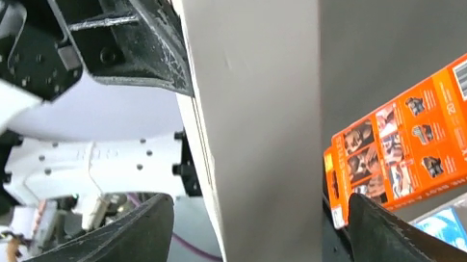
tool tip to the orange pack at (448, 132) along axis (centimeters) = 13.2
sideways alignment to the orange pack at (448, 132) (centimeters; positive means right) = 15.3
